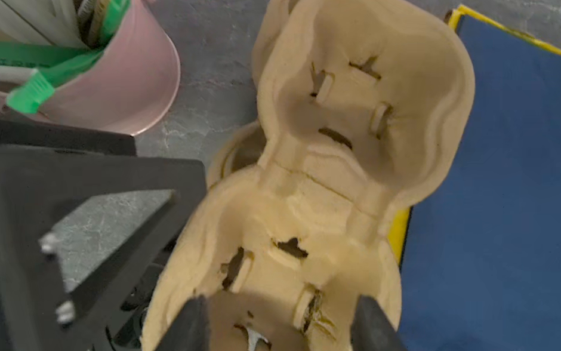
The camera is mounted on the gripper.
I want to know how far the point at (528, 227) is from the cardboard cup carrier @ (357, 119). Answer: 114 millimeters
What distance is the cardboard cup carrier @ (357, 119) from the camera at? Answer: 247 millimeters
Would the pink cup @ (122, 82) be more than 100 millimeters from the camera in this shot? Answer: yes
Judging from the image, how far is the pink cup @ (122, 82) from the point at (408, 76)? Answer: 165 millimeters
I need to know which of the point at (378, 335) and the point at (408, 76) is farther from the camera. Answer: the point at (408, 76)
Say which is nearer to the lens: the point at (467, 325) or the point at (472, 95). Answer: the point at (472, 95)
